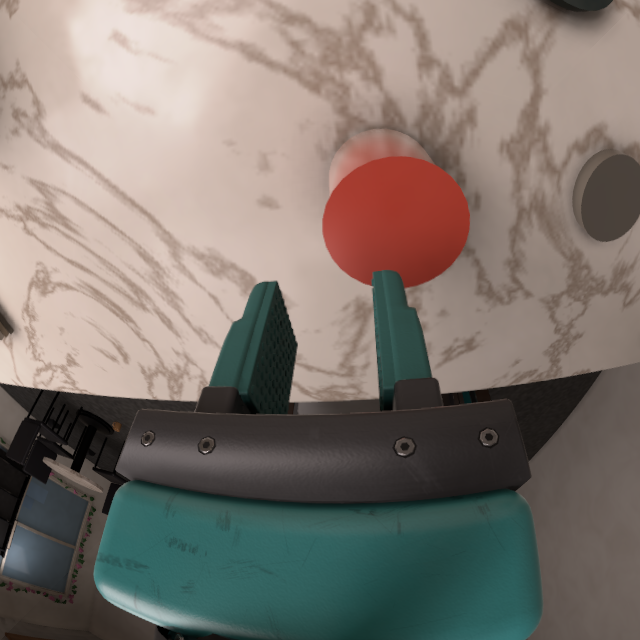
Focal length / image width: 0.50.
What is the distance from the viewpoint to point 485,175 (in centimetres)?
21.1

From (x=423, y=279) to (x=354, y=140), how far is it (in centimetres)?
10.4

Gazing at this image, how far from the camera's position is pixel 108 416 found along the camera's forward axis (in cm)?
274.0

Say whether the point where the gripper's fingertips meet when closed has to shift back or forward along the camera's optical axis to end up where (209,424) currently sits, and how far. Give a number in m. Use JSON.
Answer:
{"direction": "back", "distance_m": 0.062}

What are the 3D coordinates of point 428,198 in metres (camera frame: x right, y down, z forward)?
(0.054, -0.061, 0.145)

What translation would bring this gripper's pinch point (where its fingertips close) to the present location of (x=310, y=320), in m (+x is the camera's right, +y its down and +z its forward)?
(-0.015, 0.004, 0.201)

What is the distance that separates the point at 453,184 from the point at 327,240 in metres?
0.073

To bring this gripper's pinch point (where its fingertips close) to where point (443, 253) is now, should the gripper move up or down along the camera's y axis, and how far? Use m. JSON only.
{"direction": "up", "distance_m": 0.034}

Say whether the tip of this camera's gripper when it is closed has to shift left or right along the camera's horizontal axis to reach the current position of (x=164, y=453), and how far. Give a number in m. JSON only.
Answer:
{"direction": "left", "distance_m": 0.041}

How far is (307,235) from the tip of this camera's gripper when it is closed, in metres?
0.150

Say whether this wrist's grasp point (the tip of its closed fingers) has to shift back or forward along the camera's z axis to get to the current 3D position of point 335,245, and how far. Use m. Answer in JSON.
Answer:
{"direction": "forward", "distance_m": 0.038}

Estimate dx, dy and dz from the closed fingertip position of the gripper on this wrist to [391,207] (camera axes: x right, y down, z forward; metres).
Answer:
(0.031, -0.053, 0.020)

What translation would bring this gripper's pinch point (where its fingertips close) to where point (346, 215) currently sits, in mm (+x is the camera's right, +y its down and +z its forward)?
(9, -50, 25)

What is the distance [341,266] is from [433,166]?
0.075m

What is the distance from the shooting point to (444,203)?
146mm

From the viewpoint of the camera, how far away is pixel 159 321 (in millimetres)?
350

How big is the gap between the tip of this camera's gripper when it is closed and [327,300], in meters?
0.182

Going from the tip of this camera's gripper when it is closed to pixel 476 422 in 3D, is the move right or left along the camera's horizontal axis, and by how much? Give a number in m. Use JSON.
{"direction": "right", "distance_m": 0.028}

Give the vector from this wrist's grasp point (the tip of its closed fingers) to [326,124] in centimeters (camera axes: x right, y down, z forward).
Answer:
(0.0, -13.6, 6.7)

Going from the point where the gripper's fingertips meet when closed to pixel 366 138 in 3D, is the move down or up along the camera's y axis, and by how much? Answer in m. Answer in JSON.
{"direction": "up", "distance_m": 0.113}
